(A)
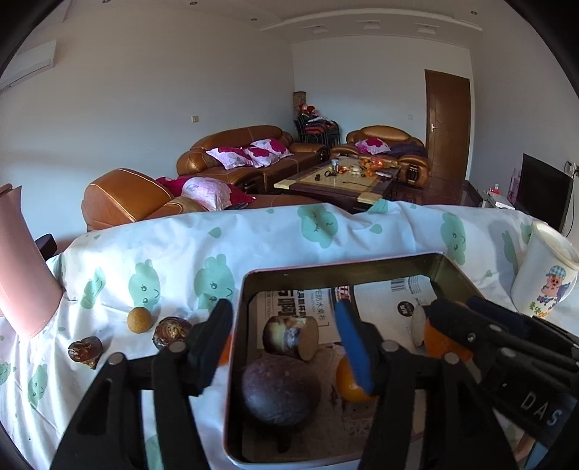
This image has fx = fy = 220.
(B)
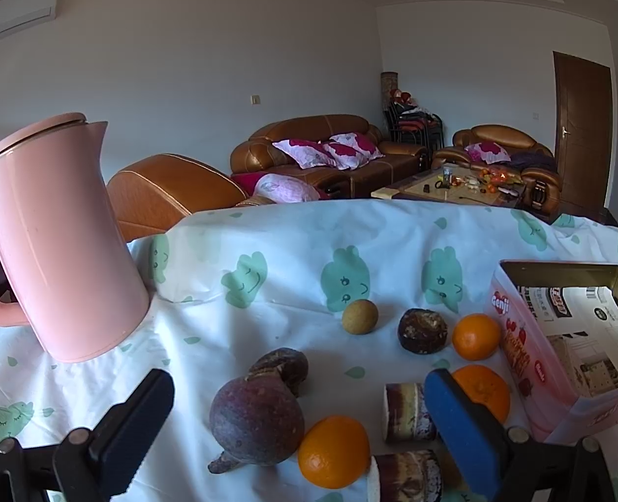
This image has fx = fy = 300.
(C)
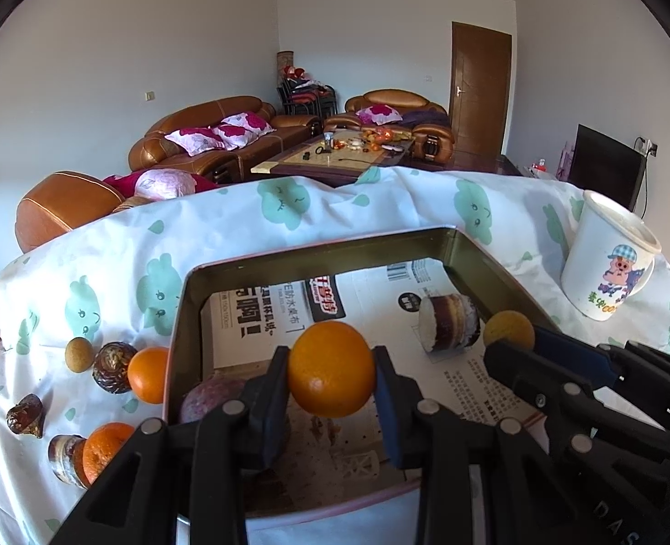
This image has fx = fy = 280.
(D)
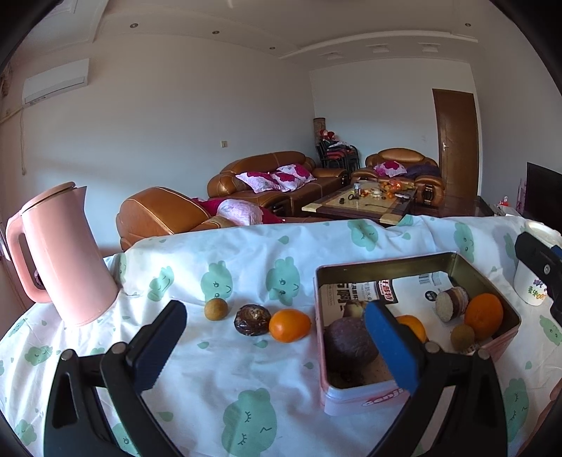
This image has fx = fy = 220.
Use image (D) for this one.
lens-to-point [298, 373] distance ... 16.3 cm
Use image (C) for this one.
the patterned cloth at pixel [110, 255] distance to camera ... 18.5 cm
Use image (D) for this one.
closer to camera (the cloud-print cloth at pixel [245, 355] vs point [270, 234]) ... the cloud-print cloth at pixel [245, 355]
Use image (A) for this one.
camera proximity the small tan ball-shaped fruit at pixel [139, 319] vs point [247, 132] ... the small tan ball-shaped fruit at pixel [139, 319]
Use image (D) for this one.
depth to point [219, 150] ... 263.1 cm
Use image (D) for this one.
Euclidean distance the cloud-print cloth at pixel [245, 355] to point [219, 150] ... 286.0 cm
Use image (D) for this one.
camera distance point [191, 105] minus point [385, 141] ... -133.9 cm
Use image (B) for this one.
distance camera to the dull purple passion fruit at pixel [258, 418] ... 11.8 cm
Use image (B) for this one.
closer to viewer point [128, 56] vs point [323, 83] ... point [128, 56]
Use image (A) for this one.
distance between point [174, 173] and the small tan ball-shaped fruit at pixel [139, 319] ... 258.6 cm
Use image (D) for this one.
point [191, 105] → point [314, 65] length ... 307.7 cm
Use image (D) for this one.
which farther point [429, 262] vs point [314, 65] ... point [314, 65]
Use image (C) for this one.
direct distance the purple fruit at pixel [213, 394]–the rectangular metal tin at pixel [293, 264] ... 10.9 cm
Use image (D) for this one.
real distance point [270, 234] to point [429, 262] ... 22.0 cm
